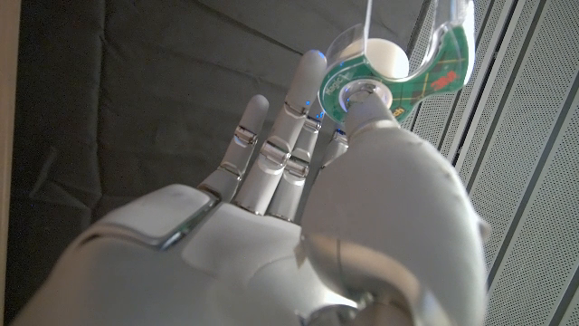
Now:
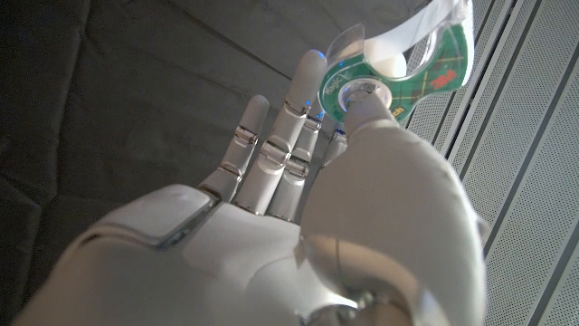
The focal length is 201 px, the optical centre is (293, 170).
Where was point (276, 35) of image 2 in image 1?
[286, 11]
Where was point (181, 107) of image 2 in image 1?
[201, 99]
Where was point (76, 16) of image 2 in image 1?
[95, 21]
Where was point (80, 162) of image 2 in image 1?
[117, 163]
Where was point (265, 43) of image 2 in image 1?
[276, 21]
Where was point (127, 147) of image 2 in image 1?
[156, 144]
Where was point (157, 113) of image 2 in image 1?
[180, 108]
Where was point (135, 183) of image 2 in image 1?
[168, 178]
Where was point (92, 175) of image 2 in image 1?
[130, 174]
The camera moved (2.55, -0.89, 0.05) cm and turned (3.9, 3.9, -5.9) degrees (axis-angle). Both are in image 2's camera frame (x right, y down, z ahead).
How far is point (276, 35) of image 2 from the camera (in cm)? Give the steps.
In image 1: (286, 11)
Lens distortion: small, but non-square pixels can throw off triangulation
Depth by eye ≈ 48.8 cm
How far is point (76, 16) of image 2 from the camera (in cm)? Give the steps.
In image 1: (95, 21)
Lens distortion: small, but non-square pixels can throw off triangulation
Depth by eye ≈ 33.3 cm
